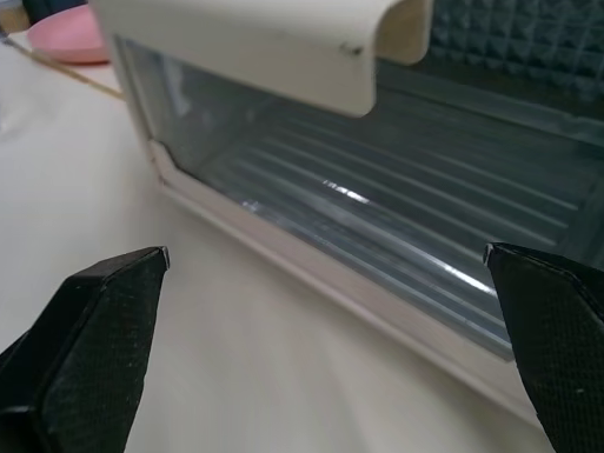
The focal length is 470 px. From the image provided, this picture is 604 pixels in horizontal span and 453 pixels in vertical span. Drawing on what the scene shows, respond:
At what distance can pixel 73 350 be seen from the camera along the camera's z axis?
0.06 m

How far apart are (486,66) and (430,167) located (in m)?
0.09

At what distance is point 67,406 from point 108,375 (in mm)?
12

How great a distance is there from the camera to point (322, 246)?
22.7 centimetres

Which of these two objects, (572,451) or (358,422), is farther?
(358,422)

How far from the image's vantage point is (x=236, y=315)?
0.24 m

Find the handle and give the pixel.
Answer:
[256, 24]

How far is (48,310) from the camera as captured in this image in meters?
0.07

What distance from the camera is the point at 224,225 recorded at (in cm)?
25.6

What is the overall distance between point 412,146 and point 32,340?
0.845ft

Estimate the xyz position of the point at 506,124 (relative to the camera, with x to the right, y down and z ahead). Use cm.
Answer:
(12.8, -6.4, 28.7)

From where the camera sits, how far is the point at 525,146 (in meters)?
0.27

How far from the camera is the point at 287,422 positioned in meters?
0.19

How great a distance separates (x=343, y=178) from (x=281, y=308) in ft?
0.28

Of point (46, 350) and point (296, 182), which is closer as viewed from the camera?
point (46, 350)

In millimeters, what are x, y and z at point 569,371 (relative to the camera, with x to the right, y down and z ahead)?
(42, 23, 71)

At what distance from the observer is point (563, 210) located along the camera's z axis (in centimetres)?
23.1

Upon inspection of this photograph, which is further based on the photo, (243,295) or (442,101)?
(442,101)
